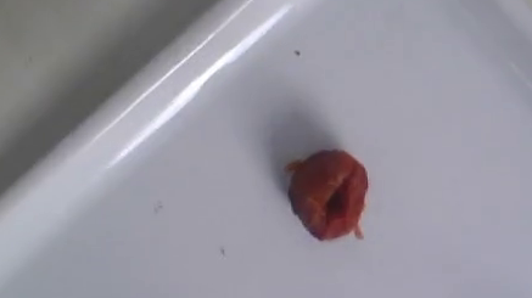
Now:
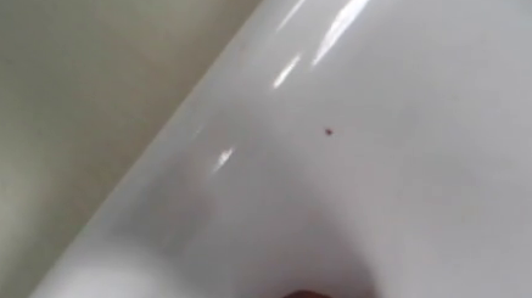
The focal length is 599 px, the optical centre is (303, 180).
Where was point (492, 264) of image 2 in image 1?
[390, 148]
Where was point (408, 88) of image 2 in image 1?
[351, 32]
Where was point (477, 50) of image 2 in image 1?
[395, 14]
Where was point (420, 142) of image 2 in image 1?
[355, 68]
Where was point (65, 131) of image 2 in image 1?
[88, 30]
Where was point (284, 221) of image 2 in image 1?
[258, 111]
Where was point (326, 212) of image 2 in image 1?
[288, 107]
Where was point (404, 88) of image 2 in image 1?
[348, 32]
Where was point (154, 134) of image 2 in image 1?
[164, 40]
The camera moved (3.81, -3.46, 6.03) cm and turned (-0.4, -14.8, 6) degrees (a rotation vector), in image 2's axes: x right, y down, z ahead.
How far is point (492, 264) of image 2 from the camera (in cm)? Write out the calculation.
In image 1: (390, 148)
Lens distortion: small
Without the rotation = (390, 148) rotated by (0.4, 14.8, -6) degrees = (553, 123)
Parallax in y = 123 - 264 = -141 px
Pixels from centre = 123 - 180 = -57 px
Depth = (focal length * move down - pixels from centre * move ahead) / parallax = (599 * (-3.46) - (-57) * 6.03) / (-141) = (-2072.54 - (-343.71)) / (-141) = -1728.83 / (-141) = 12.3 cm
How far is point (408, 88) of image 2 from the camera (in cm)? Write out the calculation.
In image 1: (351, 32)
Lens distortion: small
Without the rotation = (351, 32) rotated by (0.4, 14.8, -6) degrees = (496, 7)
Parallax in x = 496 - 408 = 88 px
Pixels from centre = 496 - 303 = 193 px
Depth = (focal length * move right - pixels from centre * move ahead) / parallax = (599 * 3.81 - 193 * 6.03) / 88 = (2282.19 - 1163.79) / 88 = 1118.4 / 88 = 12.7 cm
